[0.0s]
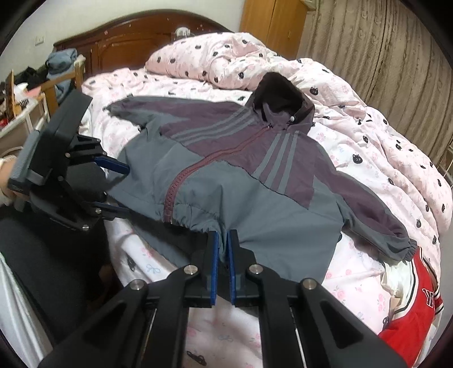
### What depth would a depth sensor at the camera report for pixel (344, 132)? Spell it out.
Four hundred five millimetres

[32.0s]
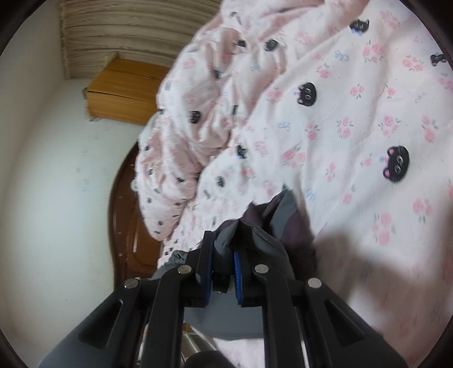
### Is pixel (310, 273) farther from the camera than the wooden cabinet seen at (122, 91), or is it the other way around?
The wooden cabinet seen at (122, 91)

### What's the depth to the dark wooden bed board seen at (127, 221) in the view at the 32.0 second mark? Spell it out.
One thousand four hundred forty-seven millimetres

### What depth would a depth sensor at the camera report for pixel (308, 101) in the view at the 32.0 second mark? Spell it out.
One hundred seventy-six millimetres

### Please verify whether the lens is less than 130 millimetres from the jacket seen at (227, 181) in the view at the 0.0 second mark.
Nope

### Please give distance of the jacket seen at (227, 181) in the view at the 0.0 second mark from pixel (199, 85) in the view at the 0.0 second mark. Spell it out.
Six hundred fifty-six millimetres

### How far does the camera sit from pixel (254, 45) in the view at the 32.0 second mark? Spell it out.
Two hundred thirty-one millimetres

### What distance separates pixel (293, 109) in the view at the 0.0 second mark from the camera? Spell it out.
Four hundred nineteen millimetres

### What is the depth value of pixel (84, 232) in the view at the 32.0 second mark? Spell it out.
One thousand two hundred fifty-three millimetres

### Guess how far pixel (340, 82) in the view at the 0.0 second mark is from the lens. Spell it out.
Four hundred fifteen millimetres

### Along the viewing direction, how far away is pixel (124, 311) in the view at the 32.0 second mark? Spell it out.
Forty-three millimetres

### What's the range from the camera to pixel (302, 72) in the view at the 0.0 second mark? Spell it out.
Four hundred sixty-five millimetres

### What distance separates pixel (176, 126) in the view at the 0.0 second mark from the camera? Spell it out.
Three hundred six millimetres

